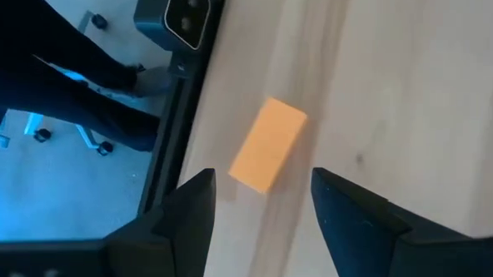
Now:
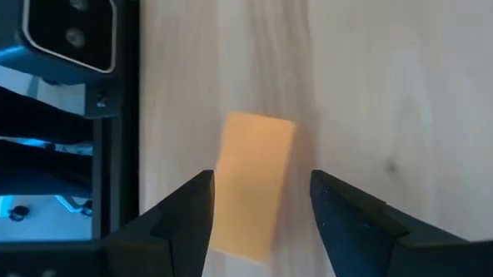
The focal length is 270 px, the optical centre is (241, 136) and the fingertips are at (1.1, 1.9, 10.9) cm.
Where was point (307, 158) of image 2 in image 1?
[309, 139]
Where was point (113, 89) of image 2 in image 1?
[190, 59]
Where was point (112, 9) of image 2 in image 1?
[208, 7]
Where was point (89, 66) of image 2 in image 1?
[187, 44]
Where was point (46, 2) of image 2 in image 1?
out of view
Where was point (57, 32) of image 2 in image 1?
[178, 19]
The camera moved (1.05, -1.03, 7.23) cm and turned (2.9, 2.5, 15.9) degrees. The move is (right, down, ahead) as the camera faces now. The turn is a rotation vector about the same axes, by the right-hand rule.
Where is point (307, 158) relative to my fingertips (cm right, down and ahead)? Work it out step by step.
Same point in image 1: (309, 139)
Lens distortion: small
Corrected for the turn = (309, 139) rotated by (-2.9, -2.5, -15.9) degrees = (297, 135)
Shift in y = 135 - 158 = -23 px
Pixels from centre = 135 - 136 = -1 px
Depth = (focal length * move down - pixels from centre * move ahead) / shift = (270 * (-1.03) - (-1) * 7.23) / (-23) = (-278.1 - (-7.23)) / (-23) = -270.87 / (-23) = 11.8 cm
Right of the camera = (x - centre x) * depth / focal length = (307 - 241) * 11.8 / 270 = 2.9 cm
Down from the camera = (y - centre y) * depth / focal length = (158 - 136) * 11.8 / 270 = 1.0 cm
Offset = (right, down, depth) - fingertips = (2.9, 1.0, 11.8) - (1.1, 1.9, 10.9) = (1.8, -0.9, 0.9) cm
Between the fingers? maybe
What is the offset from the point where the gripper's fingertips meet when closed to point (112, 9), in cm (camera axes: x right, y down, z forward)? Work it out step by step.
Same point in image 1: (208, 7)
Lens distortion: small
Corrected for the turn = (208, 7) rotated by (-2.9, -2.5, -15.9) degrees = (165, 37)
Shift in x = 165 - 112 = 53 px
Pixels from centre = 165 - 241 = -76 px
Depth = (focal length * move right - pixels from centre * move ahead) / shift = (270 * 1.05 - (-76) * 7.23) / 53 = (283.5 - (-549.48)) / 53 = 832.98 / 53 = 15.7 cm
Right of the camera: about -7.6 cm
Down from the camera: about -7.5 cm
Offset = (right, down, depth) - fingertips = (-7.6, -7.5, 15.7) - (1.1, 1.9, 10.9) = (-8.7, -9.4, 4.8) cm
Between the fingers? no
